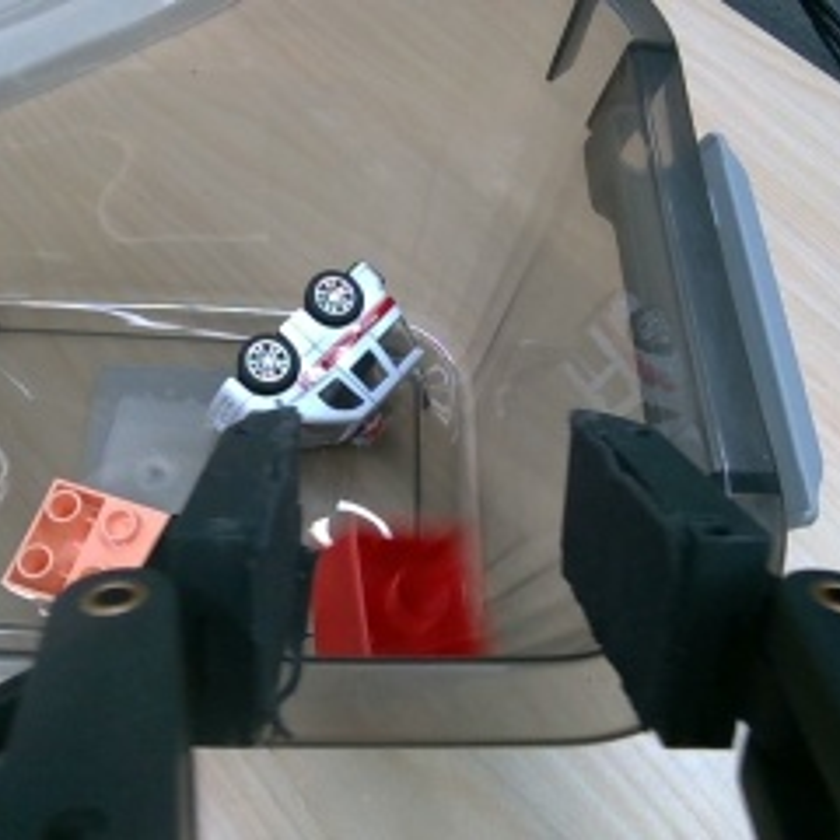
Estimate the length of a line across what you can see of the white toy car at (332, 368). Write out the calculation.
Actual size ≈ 3.8 cm
Opposite edges: (269, 333), (385, 398)
Size in pixels = √((385 - 269)² + (398 - 333)²) = 133 px
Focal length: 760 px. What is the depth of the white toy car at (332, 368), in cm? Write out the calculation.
Depth = focal length × actual size / size in pixels = 760 × 3.8 / 133 = 21.7 cm
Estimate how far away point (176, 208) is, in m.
0.29
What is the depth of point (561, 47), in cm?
16.9
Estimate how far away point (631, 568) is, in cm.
7.9
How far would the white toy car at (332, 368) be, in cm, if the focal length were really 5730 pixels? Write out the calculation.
Depth = focal length × actual size / size in pixels = 5730 × 3.8 / 133 = 163.7 cm
